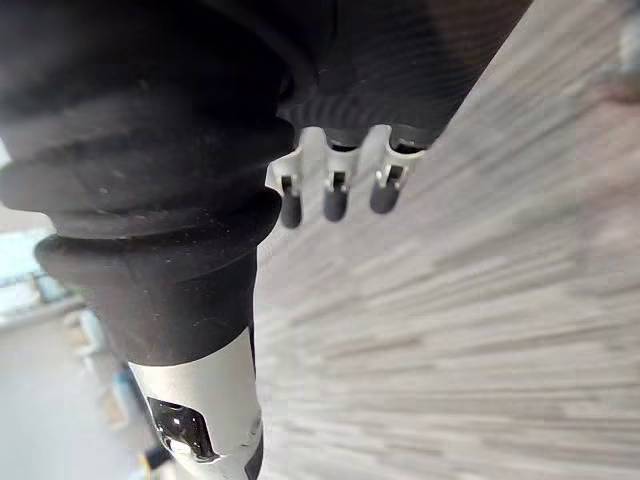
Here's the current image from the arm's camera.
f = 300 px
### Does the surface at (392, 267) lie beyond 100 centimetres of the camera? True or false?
false

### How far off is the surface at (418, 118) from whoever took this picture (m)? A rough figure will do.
Around 0.10 metres.

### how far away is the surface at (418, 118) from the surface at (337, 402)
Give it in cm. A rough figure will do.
Around 106 centimetres.

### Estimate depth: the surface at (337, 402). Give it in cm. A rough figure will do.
Depth: 100 centimetres.

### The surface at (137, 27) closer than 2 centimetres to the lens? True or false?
false

